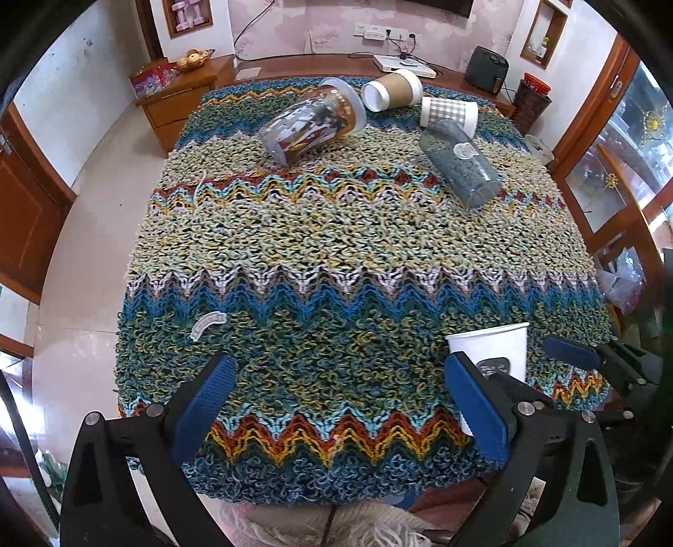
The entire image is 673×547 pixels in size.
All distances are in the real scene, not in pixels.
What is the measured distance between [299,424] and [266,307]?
10.6 cm

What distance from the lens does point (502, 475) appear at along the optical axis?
4.1cm

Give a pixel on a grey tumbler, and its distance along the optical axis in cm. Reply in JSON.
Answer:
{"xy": [461, 162], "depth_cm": 24.5}

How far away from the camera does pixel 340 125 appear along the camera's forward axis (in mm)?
270

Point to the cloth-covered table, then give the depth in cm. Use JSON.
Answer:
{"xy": [345, 236], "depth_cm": 25.6}

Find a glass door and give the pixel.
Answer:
[623,160]

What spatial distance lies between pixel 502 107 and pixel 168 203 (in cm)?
180.2

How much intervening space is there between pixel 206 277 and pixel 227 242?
0.042 meters

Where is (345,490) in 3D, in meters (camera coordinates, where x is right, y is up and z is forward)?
(0.007, -0.173, 0.163)

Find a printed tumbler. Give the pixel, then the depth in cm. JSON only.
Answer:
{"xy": [311, 122], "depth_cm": 25.2}

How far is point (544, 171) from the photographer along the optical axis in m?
0.338

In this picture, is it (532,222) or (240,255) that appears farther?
(532,222)

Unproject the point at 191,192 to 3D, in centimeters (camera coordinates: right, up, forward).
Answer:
(-18.1, 11.0, 27.1)

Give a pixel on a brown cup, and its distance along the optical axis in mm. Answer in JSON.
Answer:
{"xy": [391, 95], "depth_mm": 314}

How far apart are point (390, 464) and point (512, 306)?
0.662ft

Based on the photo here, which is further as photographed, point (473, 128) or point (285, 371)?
point (473, 128)

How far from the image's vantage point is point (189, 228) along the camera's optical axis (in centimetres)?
25.6

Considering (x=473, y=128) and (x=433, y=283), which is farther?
(x=473, y=128)

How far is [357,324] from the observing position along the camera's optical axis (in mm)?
221

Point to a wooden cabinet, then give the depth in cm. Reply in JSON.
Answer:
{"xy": [181, 97], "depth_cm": 86.8}

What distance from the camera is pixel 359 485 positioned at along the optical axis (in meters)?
0.166

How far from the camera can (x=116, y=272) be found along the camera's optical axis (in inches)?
36.09

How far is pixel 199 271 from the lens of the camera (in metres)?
0.236
